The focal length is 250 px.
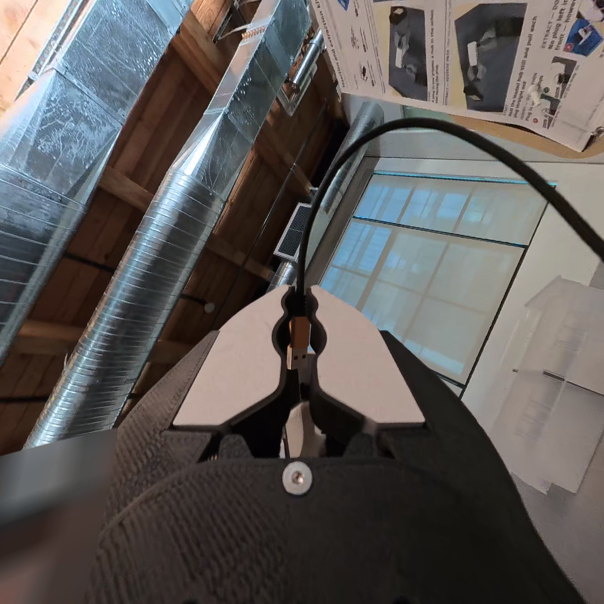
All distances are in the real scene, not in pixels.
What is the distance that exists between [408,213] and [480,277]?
1195 mm

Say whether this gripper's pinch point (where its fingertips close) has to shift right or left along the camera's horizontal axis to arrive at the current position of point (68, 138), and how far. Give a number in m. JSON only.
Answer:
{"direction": "left", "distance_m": 1.210}

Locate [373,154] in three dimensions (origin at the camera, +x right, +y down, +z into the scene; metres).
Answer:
(1.026, -2.123, 3.650)

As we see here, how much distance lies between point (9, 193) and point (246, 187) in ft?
6.694

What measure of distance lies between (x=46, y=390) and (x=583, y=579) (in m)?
3.110

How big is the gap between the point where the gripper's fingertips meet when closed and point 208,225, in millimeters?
2035

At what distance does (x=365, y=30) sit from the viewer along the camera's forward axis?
0.391m

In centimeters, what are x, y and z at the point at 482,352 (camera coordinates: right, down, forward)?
(175.3, 49.0, 245.8)

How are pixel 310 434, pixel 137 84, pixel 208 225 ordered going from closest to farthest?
pixel 310 434 → pixel 137 84 → pixel 208 225

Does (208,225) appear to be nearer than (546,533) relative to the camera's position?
No

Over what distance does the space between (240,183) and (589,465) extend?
313.9 cm

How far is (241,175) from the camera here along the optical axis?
2825 mm

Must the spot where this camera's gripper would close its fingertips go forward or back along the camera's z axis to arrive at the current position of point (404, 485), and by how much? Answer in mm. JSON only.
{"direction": "back", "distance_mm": 96}

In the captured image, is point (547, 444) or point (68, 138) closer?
point (547, 444)

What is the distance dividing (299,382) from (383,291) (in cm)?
315.7

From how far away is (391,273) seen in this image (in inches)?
125.52

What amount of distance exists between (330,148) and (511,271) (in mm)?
2789

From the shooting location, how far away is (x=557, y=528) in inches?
13.17

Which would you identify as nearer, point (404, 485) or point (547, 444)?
point (404, 485)

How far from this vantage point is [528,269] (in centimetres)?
245.7

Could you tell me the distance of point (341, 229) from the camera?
3.616 metres

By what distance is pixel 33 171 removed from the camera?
125.3cm

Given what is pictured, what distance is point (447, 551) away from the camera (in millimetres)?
41

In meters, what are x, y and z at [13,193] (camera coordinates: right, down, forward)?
(-1.397, -0.523, 1.226)

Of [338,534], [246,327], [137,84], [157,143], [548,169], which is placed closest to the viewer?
[338,534]

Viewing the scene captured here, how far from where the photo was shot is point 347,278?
3466 millimetres

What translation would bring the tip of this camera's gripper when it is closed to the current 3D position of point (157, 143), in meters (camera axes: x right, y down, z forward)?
(-1.213, -1.323, 1.983)
